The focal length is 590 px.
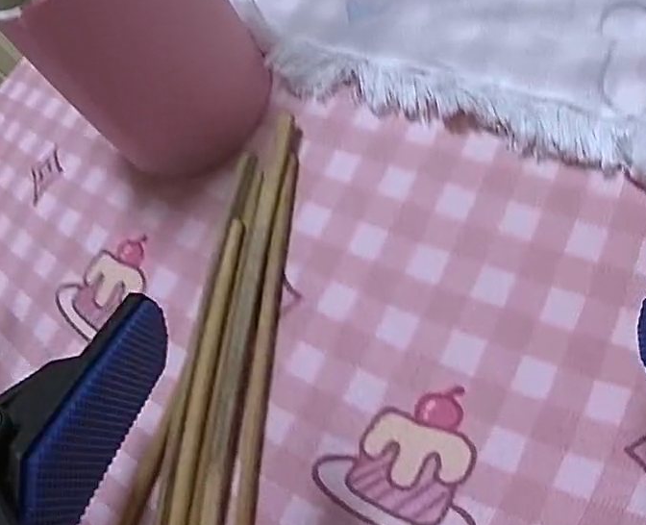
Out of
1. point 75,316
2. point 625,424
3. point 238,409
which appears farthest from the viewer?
point 75,316

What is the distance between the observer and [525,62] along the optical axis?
21.1cm

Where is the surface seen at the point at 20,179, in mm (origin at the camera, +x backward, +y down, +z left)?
(-302, -37, 171)

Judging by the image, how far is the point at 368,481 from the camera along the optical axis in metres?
0.18

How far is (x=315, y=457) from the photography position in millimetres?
192

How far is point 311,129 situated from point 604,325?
0.454 ft

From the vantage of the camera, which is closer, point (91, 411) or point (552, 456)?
point (91, 411)

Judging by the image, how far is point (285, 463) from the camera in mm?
194

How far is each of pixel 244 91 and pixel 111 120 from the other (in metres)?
0.06

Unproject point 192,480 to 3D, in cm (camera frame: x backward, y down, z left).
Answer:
(-20.1, 8.0, 4.8)

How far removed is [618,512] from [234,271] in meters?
0.15

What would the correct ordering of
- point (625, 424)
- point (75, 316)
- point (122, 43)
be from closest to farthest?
point (625, 424) < point (122, 43) < point (75, 316)

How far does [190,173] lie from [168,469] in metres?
0.12

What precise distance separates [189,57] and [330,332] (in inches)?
4.39

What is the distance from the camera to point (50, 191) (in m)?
0.29

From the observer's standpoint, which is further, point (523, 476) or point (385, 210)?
point (385, 210)

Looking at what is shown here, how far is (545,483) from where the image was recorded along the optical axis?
162 mm

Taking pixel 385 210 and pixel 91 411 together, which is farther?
pixel 385 210

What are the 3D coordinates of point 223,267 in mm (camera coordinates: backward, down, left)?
(-219, 3, 37)

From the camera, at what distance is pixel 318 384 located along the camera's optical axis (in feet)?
0.66

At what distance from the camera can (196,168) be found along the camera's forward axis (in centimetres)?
25.0

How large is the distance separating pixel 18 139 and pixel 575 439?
322mm

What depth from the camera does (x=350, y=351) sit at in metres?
0.20
